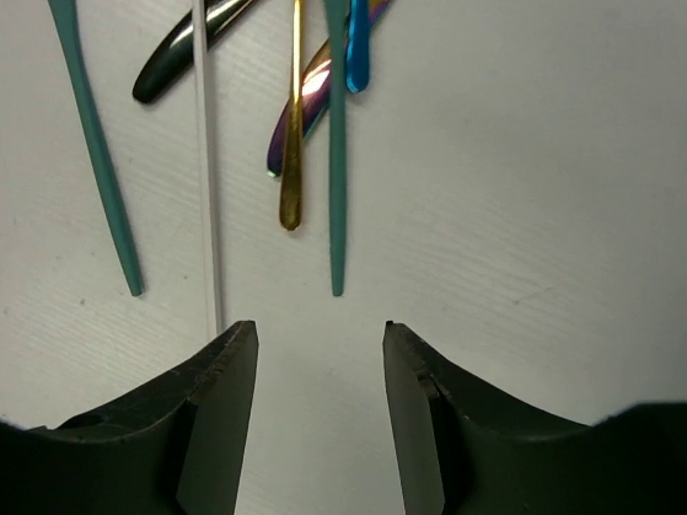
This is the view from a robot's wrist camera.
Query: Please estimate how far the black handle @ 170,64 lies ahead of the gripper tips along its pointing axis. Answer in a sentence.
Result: The forward offset of the black handle @ 170,64 from the gripper's fingertips along the approach axis is 13.2 centimetres.
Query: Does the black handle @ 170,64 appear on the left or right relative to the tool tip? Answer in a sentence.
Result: To grasp the black handle @ 170,64, the jaws have to slide left.
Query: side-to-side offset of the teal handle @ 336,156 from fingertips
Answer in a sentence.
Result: The left/right displacement of the teal handle @ 336,156 relative to the tool tip is 0.8 centimetres to the right.
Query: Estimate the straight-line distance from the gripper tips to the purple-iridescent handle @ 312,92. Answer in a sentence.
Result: From the fingertips, the distance to the purple-iridescent handle @ 312,92 comes to 12.3 centimetres.
